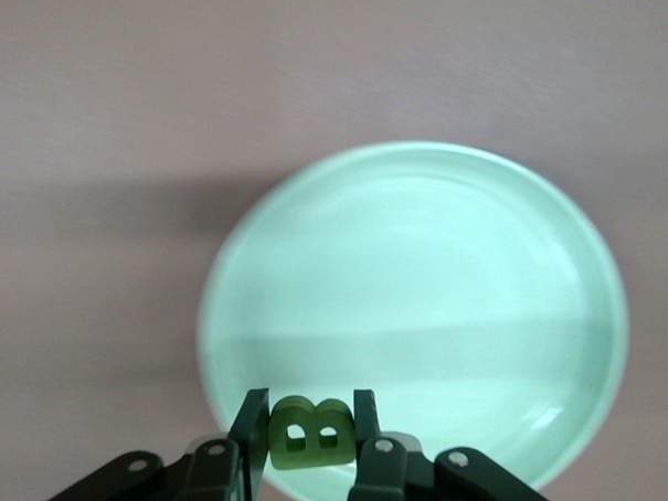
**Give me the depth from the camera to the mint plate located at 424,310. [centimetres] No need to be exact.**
about 22 centimetres

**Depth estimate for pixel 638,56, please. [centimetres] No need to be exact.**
about 19 centimetres

